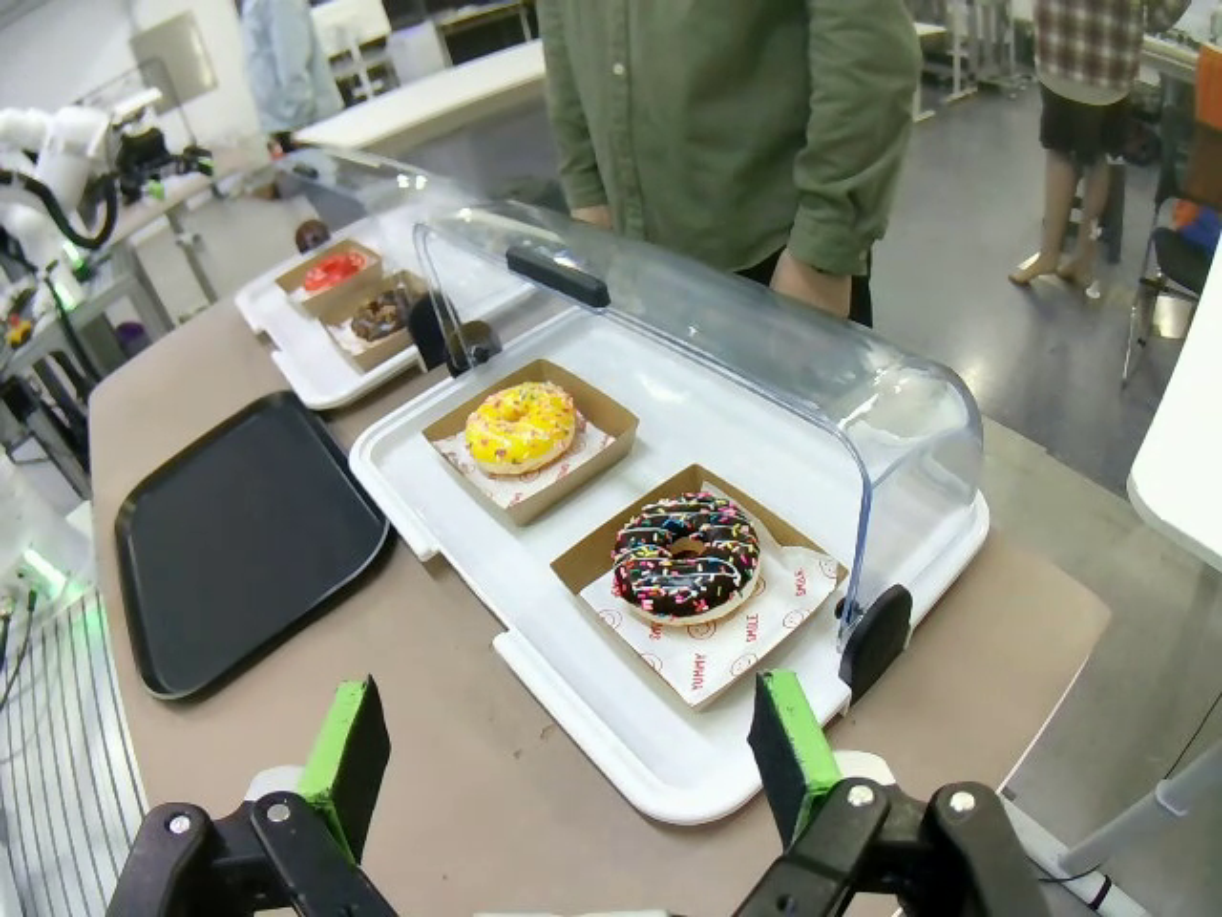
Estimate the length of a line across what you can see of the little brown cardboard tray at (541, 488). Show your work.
Actual size ≈ 12.8 cm
Edge pixels: (465, 483), (599, 391)
Size in the image = √((599 − 465)² + (483 − 391)²) = 163 px
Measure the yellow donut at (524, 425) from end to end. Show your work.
Actual size ≈ 8.6 cm
Edge pixels: (468, 446), (575, 410)
Size in the image = √((575 − 468)² + (446 − 410)²) = 113 px
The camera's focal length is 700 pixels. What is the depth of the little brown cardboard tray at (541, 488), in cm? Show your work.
Depth = focal length × actual size ÷ size in the image = 700 × 12.8 ÷ 163 = 55.0 cm
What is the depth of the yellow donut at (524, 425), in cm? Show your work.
Depth = focal length × actual size ÷ size in the image = 700 × 8.6 ÷ 113 = 53.3 cm
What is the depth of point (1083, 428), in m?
1.42
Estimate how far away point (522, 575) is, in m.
0.47
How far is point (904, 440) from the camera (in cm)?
28.1
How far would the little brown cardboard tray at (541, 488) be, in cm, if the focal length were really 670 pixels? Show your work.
Depth = focal length × actual size ÷ size in the image = 670 × 12.8 ÷ 163 = 52.6 cm
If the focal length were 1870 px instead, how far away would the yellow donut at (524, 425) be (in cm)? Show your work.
Depth = focal length × actual size ÷ size in the image = 1870 × 8.6 ÷ 113 = 142.3 cm
